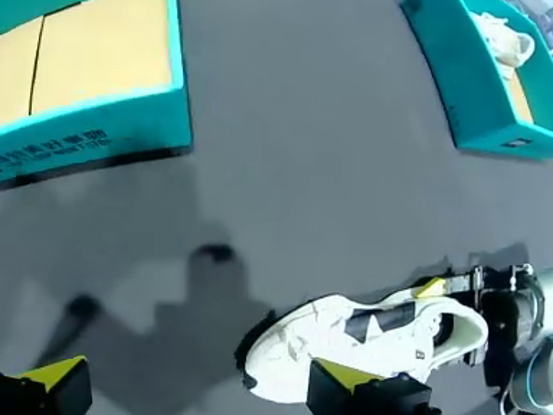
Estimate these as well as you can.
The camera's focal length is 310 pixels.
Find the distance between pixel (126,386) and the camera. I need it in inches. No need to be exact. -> ~12 inches
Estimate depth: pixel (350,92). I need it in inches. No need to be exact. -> ~16 inches
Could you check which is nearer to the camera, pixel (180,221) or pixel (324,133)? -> pixel (180,221)
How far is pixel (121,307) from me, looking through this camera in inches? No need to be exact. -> ~12 inches
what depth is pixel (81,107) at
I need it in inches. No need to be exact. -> ~8 inches
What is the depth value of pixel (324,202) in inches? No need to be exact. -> ~15 inches
